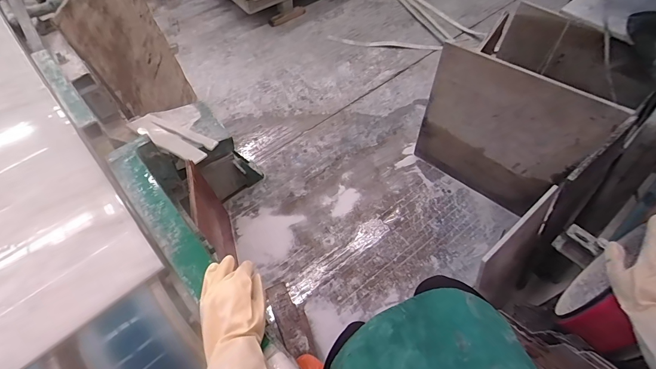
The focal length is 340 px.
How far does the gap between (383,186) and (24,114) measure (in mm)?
1207

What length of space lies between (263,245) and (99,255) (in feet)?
2.72

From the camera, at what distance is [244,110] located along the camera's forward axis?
1.80 meters

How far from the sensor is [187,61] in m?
2.01

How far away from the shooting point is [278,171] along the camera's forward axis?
1.56 m

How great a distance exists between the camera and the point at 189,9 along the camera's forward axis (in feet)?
7.47

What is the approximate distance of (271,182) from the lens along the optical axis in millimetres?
1536

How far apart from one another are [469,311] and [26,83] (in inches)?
43.36

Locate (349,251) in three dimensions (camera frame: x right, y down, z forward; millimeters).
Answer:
(88, 270, 1348)

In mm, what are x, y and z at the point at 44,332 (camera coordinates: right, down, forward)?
(-432, 226, 512)

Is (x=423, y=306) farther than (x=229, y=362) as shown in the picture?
Yes

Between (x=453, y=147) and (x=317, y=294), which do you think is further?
(x=453, y=147)

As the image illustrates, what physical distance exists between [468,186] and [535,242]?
1.600 ft

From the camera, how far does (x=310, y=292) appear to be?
127.1cm

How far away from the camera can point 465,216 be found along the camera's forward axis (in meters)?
1.41

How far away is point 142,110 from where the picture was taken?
1.32 metres

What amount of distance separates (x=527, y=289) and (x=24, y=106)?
1.58 metres

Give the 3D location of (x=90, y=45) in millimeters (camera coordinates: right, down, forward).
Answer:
(-770, -452, 1088)

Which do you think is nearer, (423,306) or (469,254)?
(423,306)

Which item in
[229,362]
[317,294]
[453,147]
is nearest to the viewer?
[229,362]

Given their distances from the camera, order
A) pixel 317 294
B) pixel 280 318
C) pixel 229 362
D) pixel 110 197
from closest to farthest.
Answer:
1. pixel 229 362
2. pixel 110 197
3. pixel 280 318
4. pixel 317 294

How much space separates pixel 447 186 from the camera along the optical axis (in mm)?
1487

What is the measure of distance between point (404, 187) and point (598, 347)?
950mm
